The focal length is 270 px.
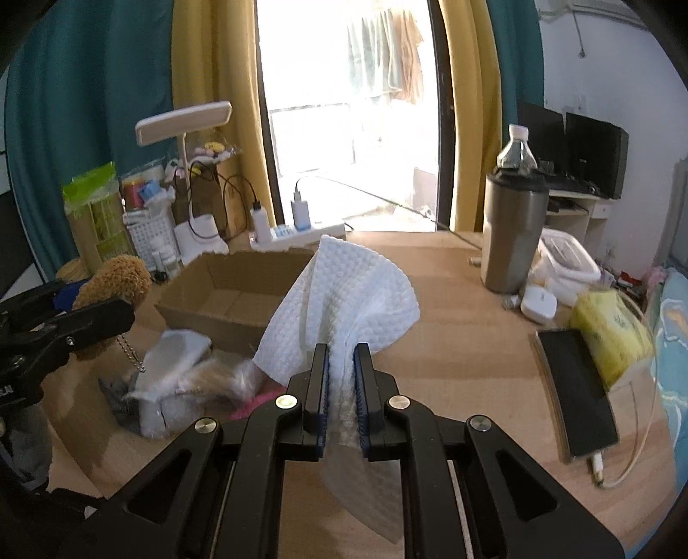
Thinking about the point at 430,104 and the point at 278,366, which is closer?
the point at 278,366

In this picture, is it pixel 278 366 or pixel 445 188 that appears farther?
pixel 445 188

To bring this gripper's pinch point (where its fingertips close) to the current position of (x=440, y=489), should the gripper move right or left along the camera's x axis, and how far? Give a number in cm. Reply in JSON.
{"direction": "right", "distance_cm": 2.2}

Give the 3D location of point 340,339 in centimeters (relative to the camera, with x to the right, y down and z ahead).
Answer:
(0.0, 2.5, 11.4)

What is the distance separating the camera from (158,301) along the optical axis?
0.28 meters

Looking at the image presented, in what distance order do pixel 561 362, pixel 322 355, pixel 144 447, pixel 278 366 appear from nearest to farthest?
pixel 322 355, pixel 278 366, pixel 144 447, pixel 561 362

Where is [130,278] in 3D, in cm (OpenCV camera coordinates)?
(-10.9, -0.1, 10.6)

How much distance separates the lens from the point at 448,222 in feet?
4.12

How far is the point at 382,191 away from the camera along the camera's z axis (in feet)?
6.47

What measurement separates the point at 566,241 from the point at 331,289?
497mm

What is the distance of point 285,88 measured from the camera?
1.53m

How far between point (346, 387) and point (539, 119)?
1686mm

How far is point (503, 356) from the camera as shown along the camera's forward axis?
241mm

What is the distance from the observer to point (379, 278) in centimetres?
13.3

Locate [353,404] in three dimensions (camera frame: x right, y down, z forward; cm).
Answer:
(0.6, 5.1, 10.1)

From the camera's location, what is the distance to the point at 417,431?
65mm

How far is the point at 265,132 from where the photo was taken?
0.72m

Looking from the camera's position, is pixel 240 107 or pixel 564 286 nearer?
pixel 564 286

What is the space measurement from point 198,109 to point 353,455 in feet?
1.42

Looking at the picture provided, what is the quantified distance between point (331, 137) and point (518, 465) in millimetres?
2041

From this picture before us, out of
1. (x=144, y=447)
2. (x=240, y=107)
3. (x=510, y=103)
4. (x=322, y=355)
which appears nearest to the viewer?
(x=322, y=355)

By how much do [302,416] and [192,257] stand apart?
20.12 inches

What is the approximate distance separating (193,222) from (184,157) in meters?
0.15

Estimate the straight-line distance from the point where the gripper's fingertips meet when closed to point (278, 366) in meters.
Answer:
0.04

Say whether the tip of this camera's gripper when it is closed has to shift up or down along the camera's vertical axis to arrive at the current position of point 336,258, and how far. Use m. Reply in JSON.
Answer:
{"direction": "up", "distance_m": 0.048}

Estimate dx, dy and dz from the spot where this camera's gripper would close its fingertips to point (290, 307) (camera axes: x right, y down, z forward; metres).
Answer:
(-0.027, -0.023, 0.009)

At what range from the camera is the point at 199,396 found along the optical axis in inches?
8.02
